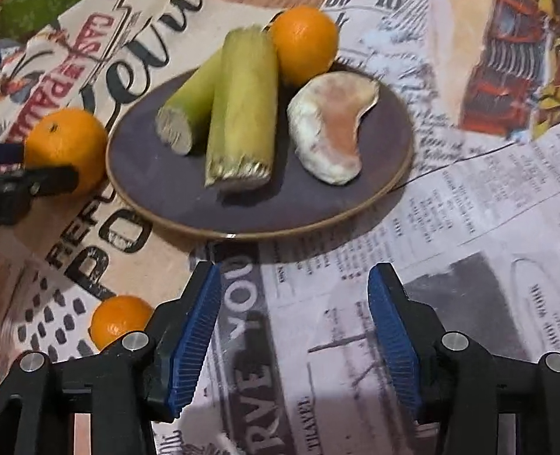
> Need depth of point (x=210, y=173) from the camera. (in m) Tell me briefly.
The range from the camera to point (x=210, y=173) is 0.169 m.
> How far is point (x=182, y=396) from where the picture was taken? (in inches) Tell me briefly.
Measured from the camera, point (x=182, y=396) is 2.8 in away.
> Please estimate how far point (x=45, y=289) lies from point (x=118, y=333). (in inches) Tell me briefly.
A straight line from point (x=45, y=289) to point (x=118, y=333) would be 3.3 in long.
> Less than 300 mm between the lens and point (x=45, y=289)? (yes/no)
Yes
